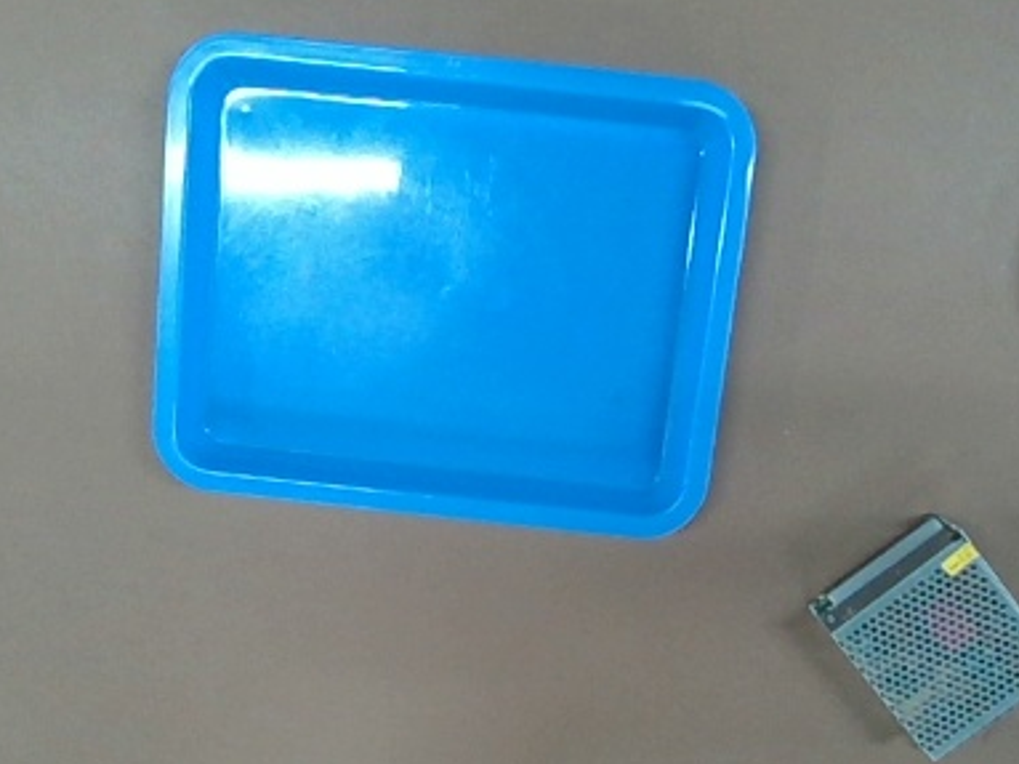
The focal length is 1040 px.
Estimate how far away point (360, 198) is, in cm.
61.5
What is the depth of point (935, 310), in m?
0.624
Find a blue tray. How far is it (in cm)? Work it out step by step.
Location: (448, 294)
Endpoints: (164, 254), (730, 315)
Size in pixels = sqrt((730 - 164)^2 + (315 - 254)^2) = 569 px
Actual size ≈ 33.1 cm
Distance from the camera = focal length * actual size / size in pixels = 1040 * 33.1 / 569 = 60.5 cm
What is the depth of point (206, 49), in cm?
57.4
